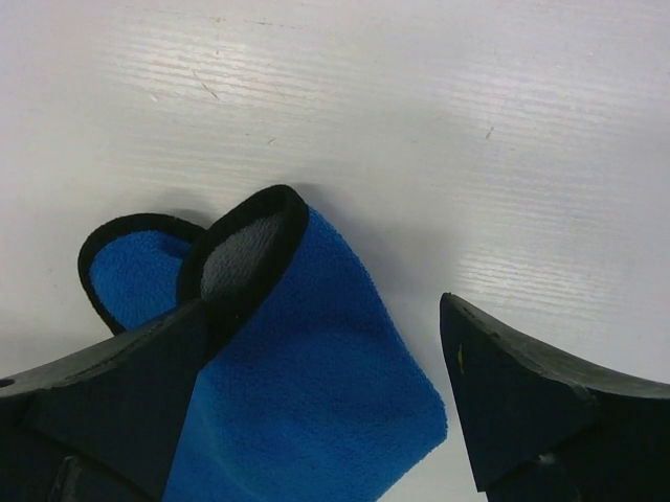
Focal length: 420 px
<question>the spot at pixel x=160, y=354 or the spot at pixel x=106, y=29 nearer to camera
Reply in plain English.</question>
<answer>Looking at the spot at pixel x=160, y=354 and the spot at pixel x=106, y=29, what sits nearer the lens is the spot at pixel x=160, y=354.</answer>
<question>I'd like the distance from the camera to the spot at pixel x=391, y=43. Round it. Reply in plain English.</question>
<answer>The depth of the spot at pixel x=391, y=43 is 15 cm.</answer>
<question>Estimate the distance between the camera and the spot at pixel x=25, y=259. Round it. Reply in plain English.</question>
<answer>The z-distance from the camera to the spot at pixel x=25, y=259 is 20 cm.</answer>
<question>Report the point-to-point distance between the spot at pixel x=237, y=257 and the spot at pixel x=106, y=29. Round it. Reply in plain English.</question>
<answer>A straight line from the spot at pixel x=237, y=257 to the spot at pixel x=106, y=29 would be 10 cm long.</answer>
